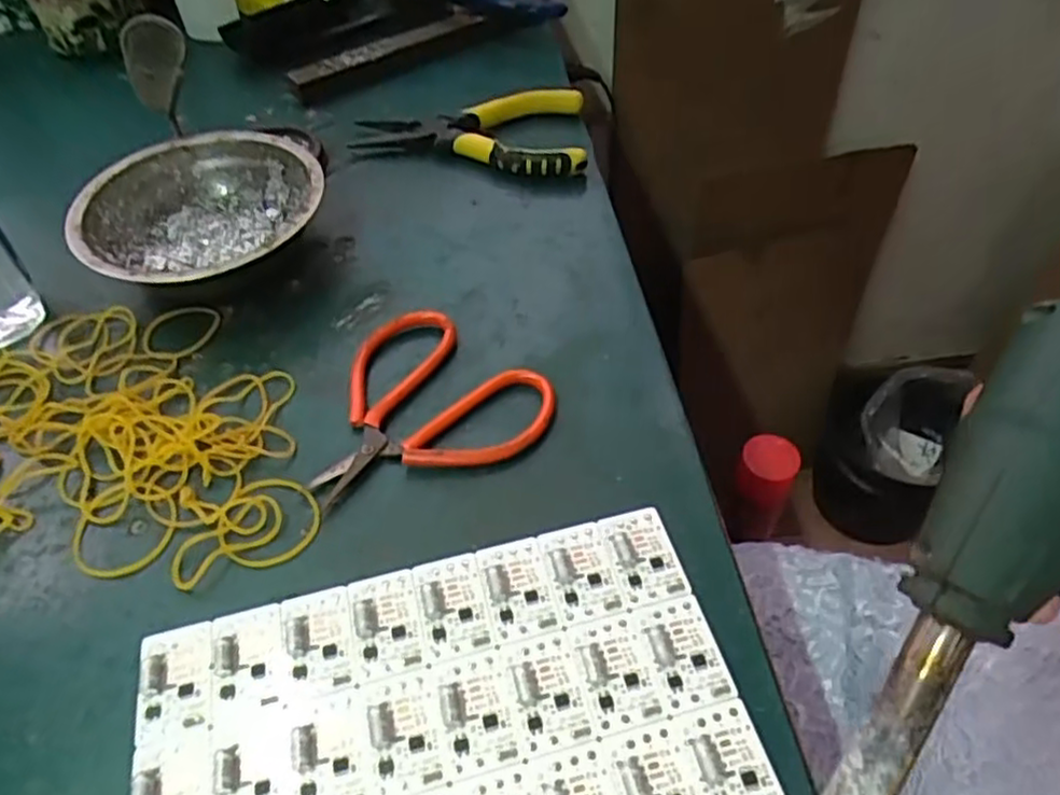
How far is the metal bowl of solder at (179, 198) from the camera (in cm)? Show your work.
Edges: (65, 240), (324, 175)
Actual span parallel to the image plane ≈ 14.6 cm
Apparent span = √((324 - 65)² + (240 - 175)²) = 267 px
Focal length ≈ 740 px
Distance = focal length × actual span / apparent span = 740 × 14.6 / 267 = 40.5 cm
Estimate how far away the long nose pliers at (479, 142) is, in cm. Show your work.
Edges: (349, 148), (584, 148)
Actual span parallel to the image plane ≈ 14.9 cm
Apparent span = 584 - 349 = 235 px
Distance = focal length × actual span / apparent span = 740 × 14.9 / 235 = 46.9 cm
